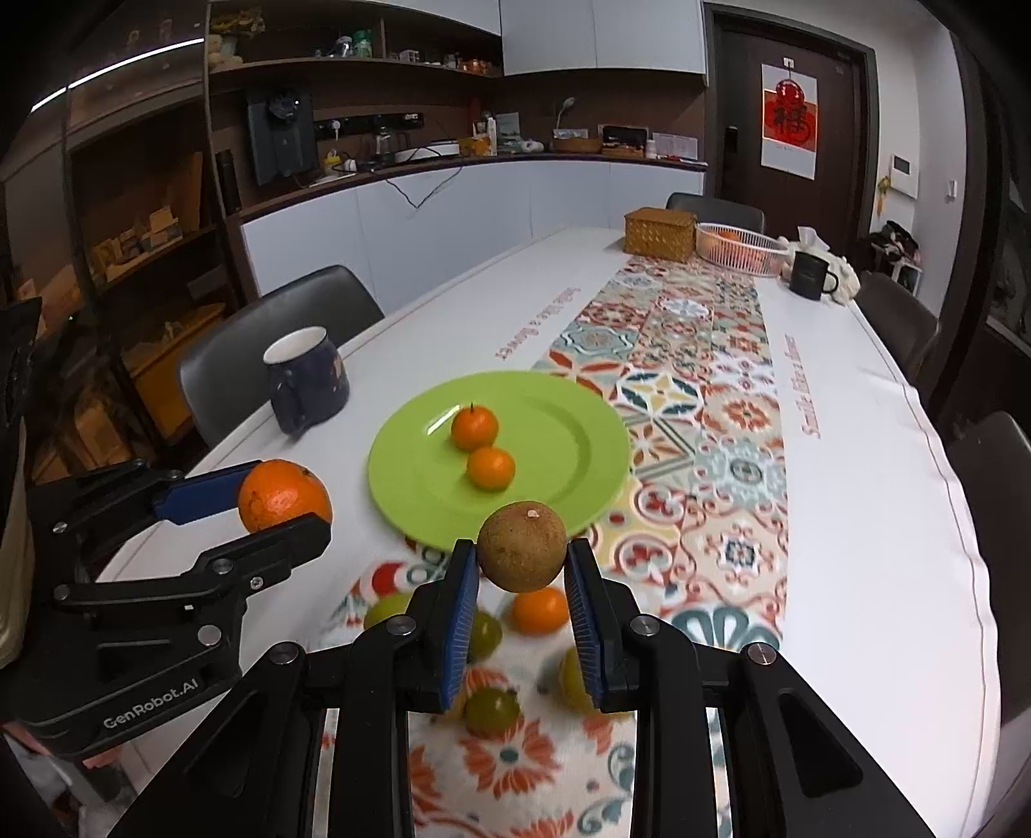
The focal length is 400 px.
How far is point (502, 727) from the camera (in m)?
0.168
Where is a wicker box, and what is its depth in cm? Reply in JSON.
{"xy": [664, 234], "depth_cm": 78.3}
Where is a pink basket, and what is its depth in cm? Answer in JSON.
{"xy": [757, 254], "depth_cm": 73.1}
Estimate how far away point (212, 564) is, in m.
0.086
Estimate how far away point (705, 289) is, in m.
0.670
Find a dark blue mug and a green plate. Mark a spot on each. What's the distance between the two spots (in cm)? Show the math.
Dark blue mug: at (309, 385), depth: about 36.7 cm
Green plate: at (567, 440), depth: about 34.9 cm
Offset across the image: about 26.6 cm
Depth offset = 36.7 - 34.9 = 1.8 cm
Total distance = sqrt(offset across the image^2 + depth offset^2) = sqrt(26.6^2 + 1.8^2) = 26.7 cm
